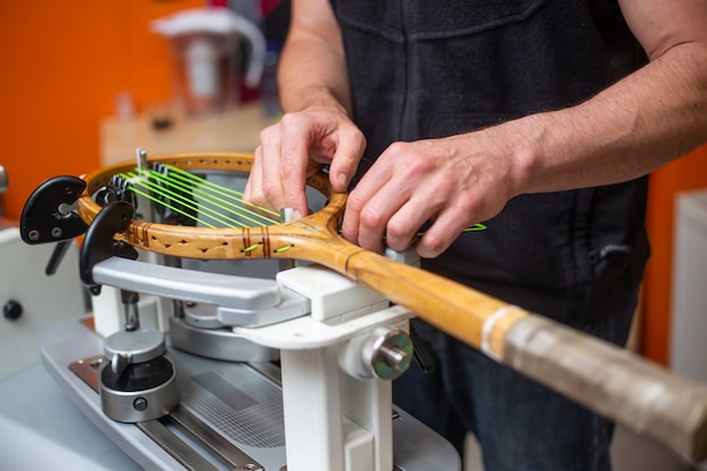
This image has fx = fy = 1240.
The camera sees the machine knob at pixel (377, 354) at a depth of 111.4 centimeters.
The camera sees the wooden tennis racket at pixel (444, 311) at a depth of 102.3 centimeters.
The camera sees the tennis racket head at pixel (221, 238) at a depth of 116.5 centimeters.
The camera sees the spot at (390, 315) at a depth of 115.2 centimeters.
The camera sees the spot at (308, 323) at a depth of 112.5 centimeters.
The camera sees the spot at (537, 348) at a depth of 94.4 centimeters.
